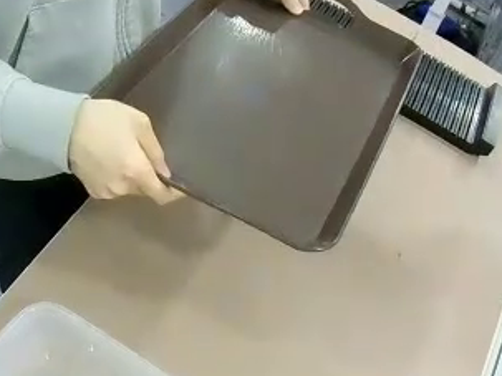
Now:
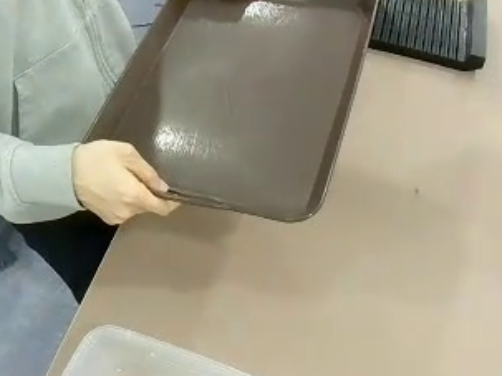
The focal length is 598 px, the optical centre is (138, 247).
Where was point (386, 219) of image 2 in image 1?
[364, 275]
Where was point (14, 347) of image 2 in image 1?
out of view
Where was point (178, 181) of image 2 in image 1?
[181, 172]
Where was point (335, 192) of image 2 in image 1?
hidden
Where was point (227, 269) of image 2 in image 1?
[189, 280]
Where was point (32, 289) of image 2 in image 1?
out of view
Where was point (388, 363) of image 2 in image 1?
out of view
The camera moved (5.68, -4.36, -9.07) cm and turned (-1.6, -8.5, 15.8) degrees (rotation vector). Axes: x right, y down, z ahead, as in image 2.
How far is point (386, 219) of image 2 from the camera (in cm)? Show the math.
Match in image 1: (364, 275)
Lens distortion: too large to triangulate
Depth ≈ 82.6 cm
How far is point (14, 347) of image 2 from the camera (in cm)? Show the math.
Match in image 1: out of view, so can't triangulate
Depth ≈ 182.7 cm
